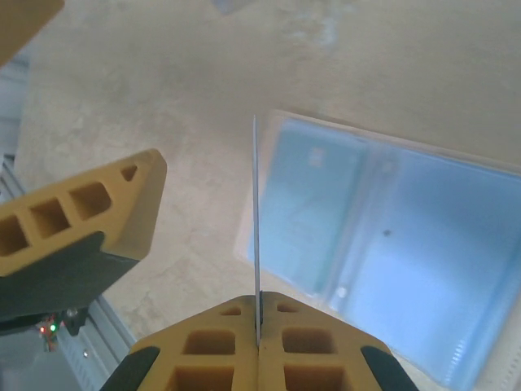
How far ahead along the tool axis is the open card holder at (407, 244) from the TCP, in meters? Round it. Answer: 0.06 meters
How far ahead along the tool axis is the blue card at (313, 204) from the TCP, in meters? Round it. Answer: 0.10 meters
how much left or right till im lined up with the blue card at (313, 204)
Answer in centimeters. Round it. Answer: right: 3 centimeters
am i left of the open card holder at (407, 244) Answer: yes
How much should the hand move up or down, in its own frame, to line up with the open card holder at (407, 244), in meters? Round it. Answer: down: 0.02 meters
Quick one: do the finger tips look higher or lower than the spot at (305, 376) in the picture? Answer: higher
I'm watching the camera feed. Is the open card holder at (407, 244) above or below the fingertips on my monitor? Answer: above
